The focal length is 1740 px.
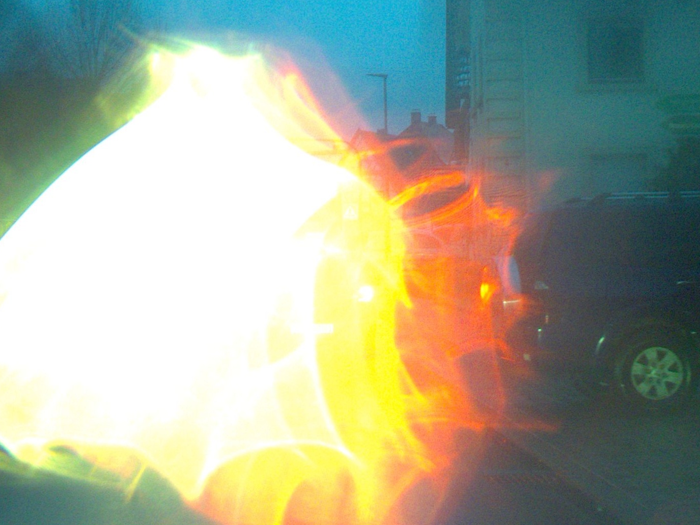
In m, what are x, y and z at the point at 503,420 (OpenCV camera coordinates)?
(1.31, 1.34, 14.88)

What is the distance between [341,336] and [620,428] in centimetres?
729

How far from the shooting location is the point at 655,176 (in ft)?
112

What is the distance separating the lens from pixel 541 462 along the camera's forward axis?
12.6 meters

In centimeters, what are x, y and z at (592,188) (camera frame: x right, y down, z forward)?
(473, -145, 3400)

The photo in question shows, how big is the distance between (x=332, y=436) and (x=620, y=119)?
14.8 metres

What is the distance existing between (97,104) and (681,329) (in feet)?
171

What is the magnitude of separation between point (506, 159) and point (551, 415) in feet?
62.2

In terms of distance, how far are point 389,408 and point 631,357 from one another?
680 centimetres

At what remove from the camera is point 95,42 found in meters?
62.9

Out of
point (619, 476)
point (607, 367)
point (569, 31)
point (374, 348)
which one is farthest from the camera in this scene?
point (569, 31)

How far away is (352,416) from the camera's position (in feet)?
69.5

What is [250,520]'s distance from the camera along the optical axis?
378 inches

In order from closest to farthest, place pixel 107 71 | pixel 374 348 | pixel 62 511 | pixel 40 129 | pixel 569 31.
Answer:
pixel 62 511
pixel 374 348
pixel 40 129
pixel 569 31
pixel 107 71

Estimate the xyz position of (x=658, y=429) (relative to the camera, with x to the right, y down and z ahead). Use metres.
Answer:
(2.45, 1.31, 13.80)

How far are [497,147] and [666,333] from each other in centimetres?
1955

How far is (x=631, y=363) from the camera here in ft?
47.2

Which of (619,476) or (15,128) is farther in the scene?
(15,128)

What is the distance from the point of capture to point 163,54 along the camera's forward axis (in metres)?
66.2

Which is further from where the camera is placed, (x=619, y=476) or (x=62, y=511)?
(x=619, y=476)

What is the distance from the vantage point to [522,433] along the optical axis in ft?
46.6

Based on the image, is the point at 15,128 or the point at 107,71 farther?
the point at 107,71

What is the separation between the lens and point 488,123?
40.5 metres
